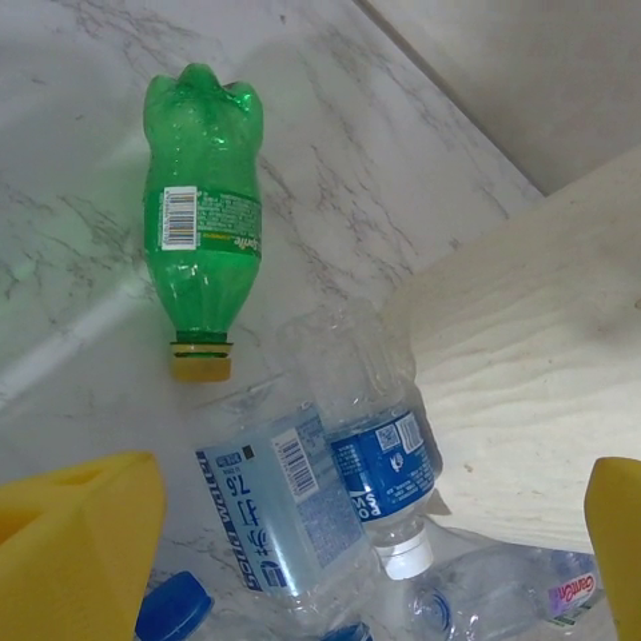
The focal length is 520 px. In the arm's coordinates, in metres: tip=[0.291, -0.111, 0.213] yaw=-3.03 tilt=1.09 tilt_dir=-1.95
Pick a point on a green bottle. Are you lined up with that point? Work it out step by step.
Green bottle: pixel (204, 214)
Spot straight below the gripper: (82, 502)
Error right in the picture ≈ 0.015 m
Error up in the picture ≈ 0.132 m
Picture right, in the arm's axes = (cos(yaw), sin(yaw)) = (cos(-3.03), sin(-3.03)) = (-0.994, -0.111)
Picture up, in the arm's axes = (-sin(yaw), cos(yaw)) = (0.111, -0.994)
Move = error right × picture right + error up × picture up = 0.015 × (-0.994, -0.111) + 0.132 × (0.111, -0.994) = (0.000, -0.133) m
Goal = tip + move = (0.291, -0.111) + (0.000, -0.133) = (0.291, -0.244) m
Length of the move = √(0.000² + (-0.133)²) = 0.133 m
Lined up (within 0.02 m)? 0.133 ≥ 0.02, so no
